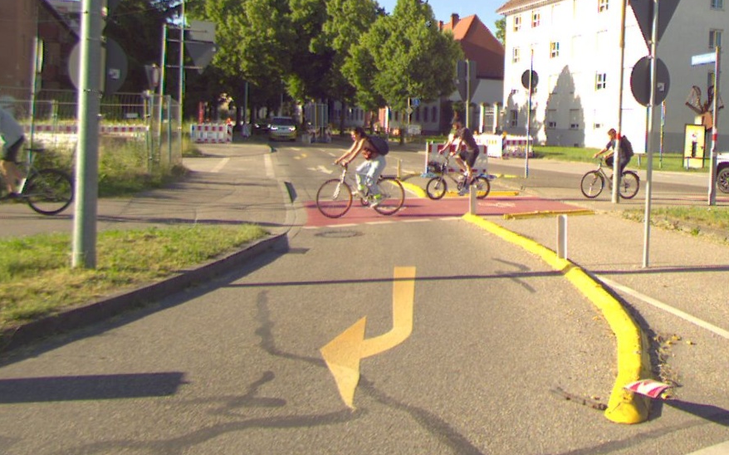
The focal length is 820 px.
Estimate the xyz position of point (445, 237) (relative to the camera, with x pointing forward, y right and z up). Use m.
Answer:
(12.05, 1.21, -0.15)

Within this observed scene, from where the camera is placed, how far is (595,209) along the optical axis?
15.5 m

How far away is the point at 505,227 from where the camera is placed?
1263 centimetres

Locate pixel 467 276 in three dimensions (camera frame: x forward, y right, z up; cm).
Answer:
(887, 112, -51)

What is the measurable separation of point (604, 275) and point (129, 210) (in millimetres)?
8974

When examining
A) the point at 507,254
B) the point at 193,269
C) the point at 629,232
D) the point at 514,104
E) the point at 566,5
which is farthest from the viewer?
the point at 514,104

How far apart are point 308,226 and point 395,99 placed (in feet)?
154

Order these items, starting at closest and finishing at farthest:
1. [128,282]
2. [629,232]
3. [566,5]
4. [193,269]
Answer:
[128,282] → [193,269] → [629,232] → [566,5]

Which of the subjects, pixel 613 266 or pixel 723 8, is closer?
pixel 613 266

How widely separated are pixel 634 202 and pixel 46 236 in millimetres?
12045

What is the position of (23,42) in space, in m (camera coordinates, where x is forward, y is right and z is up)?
(55.77, -21.43, 11.50)

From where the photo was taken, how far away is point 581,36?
58995 mm

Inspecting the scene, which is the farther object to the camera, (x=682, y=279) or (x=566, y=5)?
(x=566, y=5)

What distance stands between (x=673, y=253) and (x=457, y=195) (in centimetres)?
890

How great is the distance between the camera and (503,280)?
28.1ft

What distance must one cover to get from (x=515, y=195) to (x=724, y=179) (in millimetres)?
7952

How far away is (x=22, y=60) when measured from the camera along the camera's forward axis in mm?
55554

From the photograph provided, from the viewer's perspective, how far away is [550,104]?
64.0m

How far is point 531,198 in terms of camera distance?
18.3m

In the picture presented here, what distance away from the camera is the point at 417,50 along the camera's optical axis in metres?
57.0

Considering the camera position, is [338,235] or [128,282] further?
[338,235]

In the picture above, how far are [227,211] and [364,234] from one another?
138 inches

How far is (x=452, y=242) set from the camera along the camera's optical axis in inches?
458
